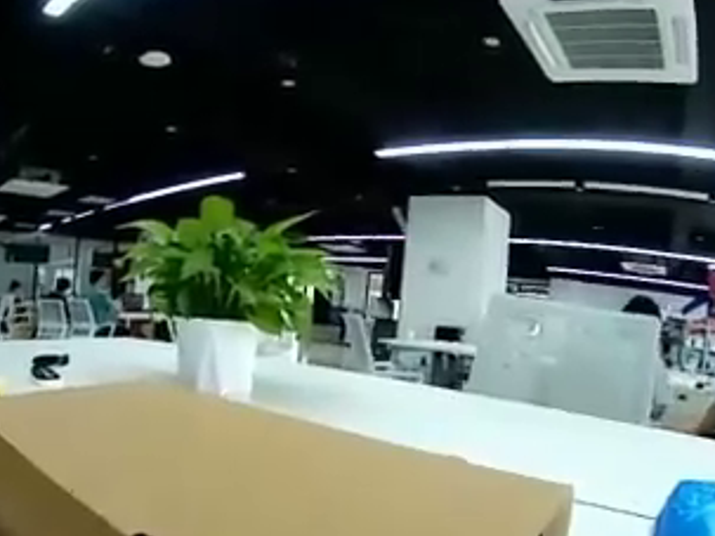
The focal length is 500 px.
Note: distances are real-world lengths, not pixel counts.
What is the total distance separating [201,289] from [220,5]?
97.44 inches

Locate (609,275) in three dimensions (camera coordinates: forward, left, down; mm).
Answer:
(5533, -3068, -69)

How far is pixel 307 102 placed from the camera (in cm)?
378.0

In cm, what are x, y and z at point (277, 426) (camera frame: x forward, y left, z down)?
(22.4, 3.8, 7.4)

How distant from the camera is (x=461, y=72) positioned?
312.2 centimetres

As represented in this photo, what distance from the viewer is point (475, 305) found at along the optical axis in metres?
5.171

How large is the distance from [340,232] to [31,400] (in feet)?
17.855

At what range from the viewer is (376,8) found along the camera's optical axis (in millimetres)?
2567

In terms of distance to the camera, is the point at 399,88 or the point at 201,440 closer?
the point at 201,440

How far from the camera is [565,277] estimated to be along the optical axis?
5.778 meters

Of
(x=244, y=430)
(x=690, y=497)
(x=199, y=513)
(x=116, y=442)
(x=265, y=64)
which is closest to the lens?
(x=199, y=513)

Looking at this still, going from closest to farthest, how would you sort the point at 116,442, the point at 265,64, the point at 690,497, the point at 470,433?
the point at 690,497, the point at 116,442, the point at 470,433, the point at 265,64

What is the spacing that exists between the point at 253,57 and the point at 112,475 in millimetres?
3425

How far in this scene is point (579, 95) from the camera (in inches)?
121.20

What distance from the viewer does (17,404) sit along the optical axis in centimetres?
21.5

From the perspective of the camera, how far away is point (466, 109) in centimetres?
361.7

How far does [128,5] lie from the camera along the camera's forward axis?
2.465 meters

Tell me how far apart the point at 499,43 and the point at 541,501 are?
3.067 meters

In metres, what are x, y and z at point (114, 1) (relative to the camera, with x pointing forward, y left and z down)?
(2.396, 1.323, -1.685)

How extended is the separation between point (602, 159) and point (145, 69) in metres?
3.889

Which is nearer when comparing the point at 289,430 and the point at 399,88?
the point at 289,430

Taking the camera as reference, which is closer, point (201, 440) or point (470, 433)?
point (201, 440)

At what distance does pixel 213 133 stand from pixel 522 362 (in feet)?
12.866
